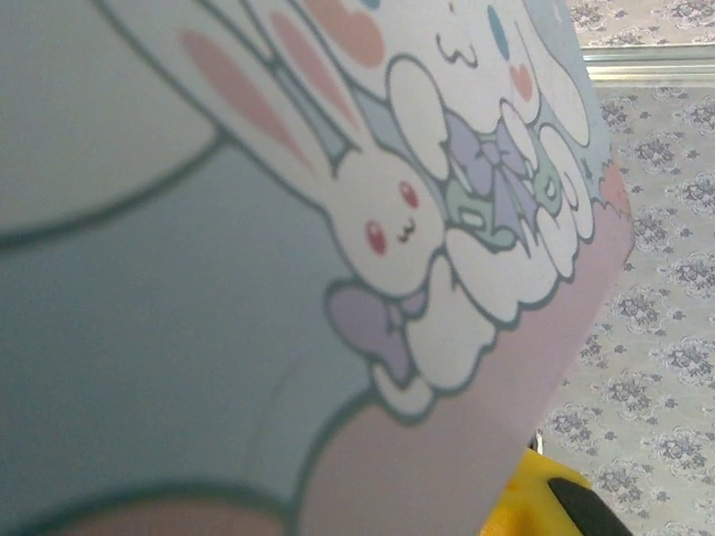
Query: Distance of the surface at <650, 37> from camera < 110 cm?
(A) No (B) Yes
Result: B
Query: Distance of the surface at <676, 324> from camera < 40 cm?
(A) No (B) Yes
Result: A
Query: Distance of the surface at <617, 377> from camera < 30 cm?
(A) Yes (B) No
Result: B
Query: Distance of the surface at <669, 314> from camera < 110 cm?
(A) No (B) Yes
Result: B
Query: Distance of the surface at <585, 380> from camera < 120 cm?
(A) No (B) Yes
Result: B
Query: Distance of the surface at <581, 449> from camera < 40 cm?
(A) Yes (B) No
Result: B
